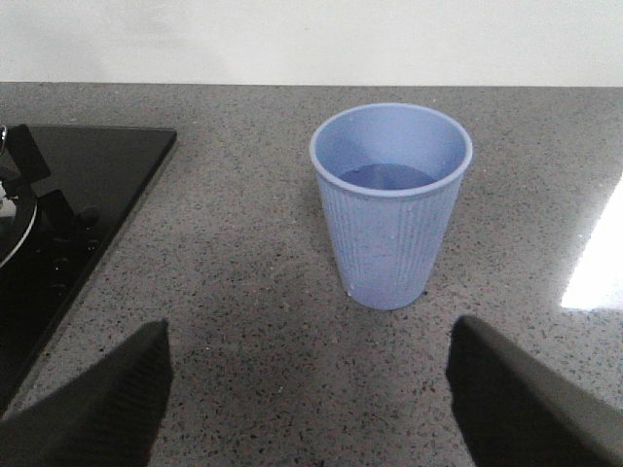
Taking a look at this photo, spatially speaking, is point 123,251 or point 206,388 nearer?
point 206,388

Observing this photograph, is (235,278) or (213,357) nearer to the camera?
(213,357)

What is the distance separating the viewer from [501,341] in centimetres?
10.0

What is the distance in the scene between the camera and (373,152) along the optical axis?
11.37 inches

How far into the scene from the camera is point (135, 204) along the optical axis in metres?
0.39

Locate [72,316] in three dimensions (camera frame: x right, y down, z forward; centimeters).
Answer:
(-15.7, 6.1, 31.2)

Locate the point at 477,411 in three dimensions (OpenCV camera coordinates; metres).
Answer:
(0.034, 0.039, 0.100)

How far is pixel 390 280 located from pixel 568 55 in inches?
13.12

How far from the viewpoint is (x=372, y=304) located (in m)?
0.29

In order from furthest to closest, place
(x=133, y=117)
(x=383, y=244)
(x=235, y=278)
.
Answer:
(x=133, y=117)
(x=235, y=278)
(x=383, y=244)

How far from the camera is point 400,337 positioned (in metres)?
0.28

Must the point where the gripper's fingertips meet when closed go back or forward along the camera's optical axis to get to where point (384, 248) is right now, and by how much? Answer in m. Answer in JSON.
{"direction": "forward", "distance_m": 0.129}

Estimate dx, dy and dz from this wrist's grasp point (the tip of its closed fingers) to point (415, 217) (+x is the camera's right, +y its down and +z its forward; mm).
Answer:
(47, -35, 111)

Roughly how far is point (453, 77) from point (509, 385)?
1.482ft

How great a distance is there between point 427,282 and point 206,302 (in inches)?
5.73

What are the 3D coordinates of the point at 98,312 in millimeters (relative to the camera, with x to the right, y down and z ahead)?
(-141, 58, 313)

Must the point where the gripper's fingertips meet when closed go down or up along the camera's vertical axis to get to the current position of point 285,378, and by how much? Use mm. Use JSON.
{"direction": "down", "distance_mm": 56}

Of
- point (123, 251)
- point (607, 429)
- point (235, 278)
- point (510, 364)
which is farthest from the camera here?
point (123, 251)

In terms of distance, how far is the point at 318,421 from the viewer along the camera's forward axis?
25.1cm

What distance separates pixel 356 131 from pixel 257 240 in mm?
120

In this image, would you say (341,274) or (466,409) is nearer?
(466,409)

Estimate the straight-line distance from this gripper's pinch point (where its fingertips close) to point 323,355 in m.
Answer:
0.17

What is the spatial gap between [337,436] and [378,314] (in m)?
0.08

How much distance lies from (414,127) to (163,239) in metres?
0.20

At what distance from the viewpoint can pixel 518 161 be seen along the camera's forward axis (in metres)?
0.40

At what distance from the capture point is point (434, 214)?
0.766 ft

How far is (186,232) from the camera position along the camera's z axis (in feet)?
1.20
